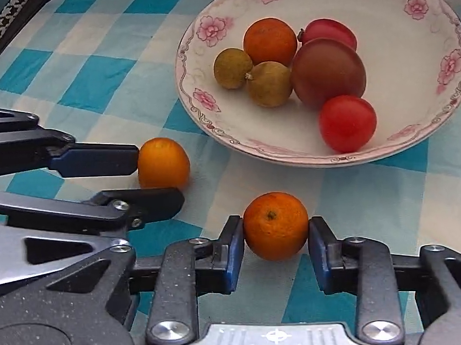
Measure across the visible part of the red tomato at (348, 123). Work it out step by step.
Real span ≈ 2.8 cm
Endpoints: (319, 123), (376, 123)
Span in pixels = 376 − 319 = 57 px
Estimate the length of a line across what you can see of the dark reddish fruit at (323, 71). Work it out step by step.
Real span ≈ 3.9 cm
Endpoints: (291, 82), (360, 60)
Span in pixels = √((360 − 291)² + (82 − 60)²) = 72 px
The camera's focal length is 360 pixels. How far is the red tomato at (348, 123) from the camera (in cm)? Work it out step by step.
Distance from the camera = focal length × real span ÷ span in pixels = 360 × 2.8 ÷ 57 = 17.7 cm
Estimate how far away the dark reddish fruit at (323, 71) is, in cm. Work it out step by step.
Distance from the camera = focal length × real span ÷ span in pixels = 360 × 3.9 ÷ 72 = 19.5 cm
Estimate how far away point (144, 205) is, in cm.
16.0
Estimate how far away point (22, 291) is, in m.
0.057
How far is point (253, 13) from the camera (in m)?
0.259
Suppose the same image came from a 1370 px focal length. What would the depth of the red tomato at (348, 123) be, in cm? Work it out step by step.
Distance from the camera = focal length × real span ÷ span in pixels = 1370 × 2.8 ÷ 57 = 67.3 cm
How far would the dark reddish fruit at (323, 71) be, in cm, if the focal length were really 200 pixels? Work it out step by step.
Distance from the camera = focal length × real span ÷ span in pixels = 200 × 3.9 ÷ 72 = 10.8 cm
